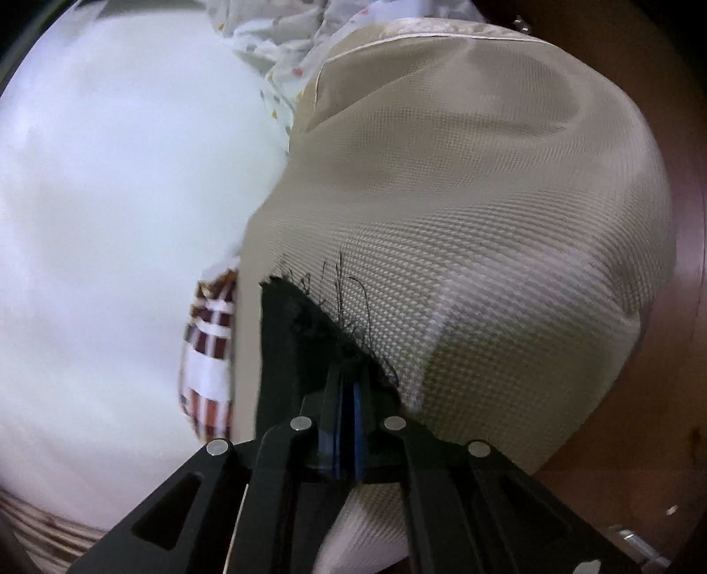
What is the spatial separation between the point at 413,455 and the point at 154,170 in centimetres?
87.5

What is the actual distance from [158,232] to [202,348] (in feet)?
1.172

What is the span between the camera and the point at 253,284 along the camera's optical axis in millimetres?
448

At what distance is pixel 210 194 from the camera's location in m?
0.661

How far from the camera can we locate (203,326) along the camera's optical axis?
0.621 metres

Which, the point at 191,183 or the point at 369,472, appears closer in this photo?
the point at 369,472

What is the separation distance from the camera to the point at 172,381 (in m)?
0.737

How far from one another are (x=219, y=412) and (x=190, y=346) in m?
0.203

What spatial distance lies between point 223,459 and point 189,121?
90.2 centimetres

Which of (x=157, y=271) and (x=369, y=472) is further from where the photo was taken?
(x=157, y=271)

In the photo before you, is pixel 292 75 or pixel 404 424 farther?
pixel 292 75

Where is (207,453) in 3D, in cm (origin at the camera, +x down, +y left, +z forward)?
(4.5, 4.4, 6.3)

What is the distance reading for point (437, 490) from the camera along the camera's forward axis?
0.052 metres

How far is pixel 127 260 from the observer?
57.5 centimetres

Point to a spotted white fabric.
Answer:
[283,58]

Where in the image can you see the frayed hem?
(315, 315)

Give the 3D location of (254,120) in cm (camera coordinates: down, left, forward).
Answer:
(-56.5, 31.0, 66.8)

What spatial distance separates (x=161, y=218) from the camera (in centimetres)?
60.2

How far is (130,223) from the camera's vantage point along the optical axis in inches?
21.82
